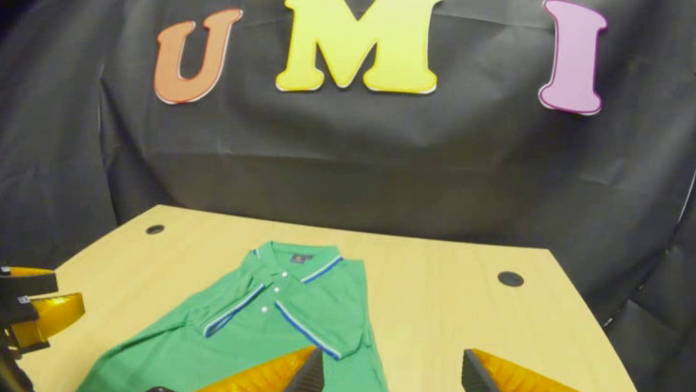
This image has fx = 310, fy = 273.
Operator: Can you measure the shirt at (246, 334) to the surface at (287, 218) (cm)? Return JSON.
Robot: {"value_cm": 40.1}
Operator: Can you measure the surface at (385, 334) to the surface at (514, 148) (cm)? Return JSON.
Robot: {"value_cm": 47.4}
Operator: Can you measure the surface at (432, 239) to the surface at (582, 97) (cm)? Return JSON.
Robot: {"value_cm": 50.2}
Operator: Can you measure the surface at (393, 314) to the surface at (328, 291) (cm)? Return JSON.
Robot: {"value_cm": 11.6}
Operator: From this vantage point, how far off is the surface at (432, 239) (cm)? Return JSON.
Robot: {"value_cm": 67.2}
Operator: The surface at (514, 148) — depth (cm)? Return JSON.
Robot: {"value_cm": 55.2}
